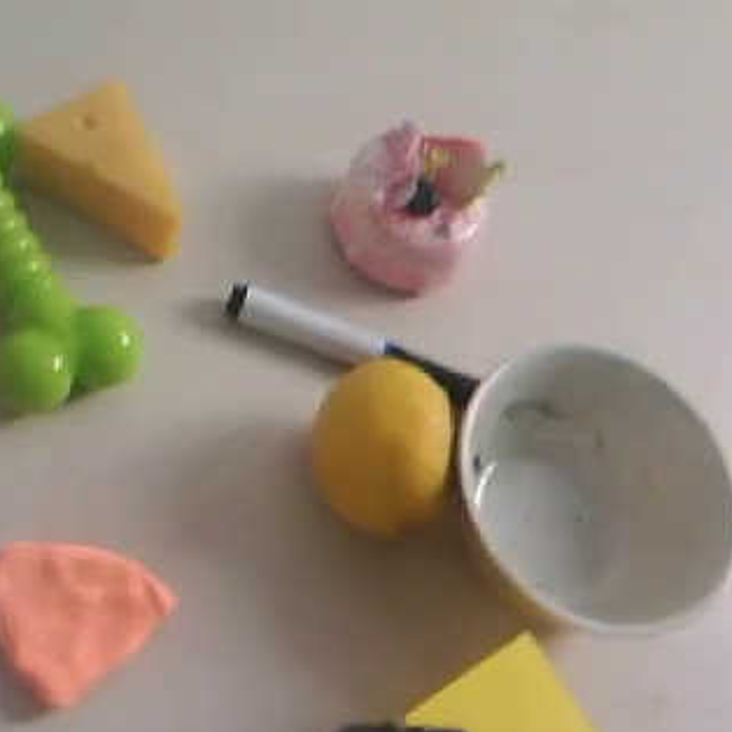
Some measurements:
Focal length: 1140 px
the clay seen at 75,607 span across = 5.8 cm
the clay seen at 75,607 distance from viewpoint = 41.1 cm
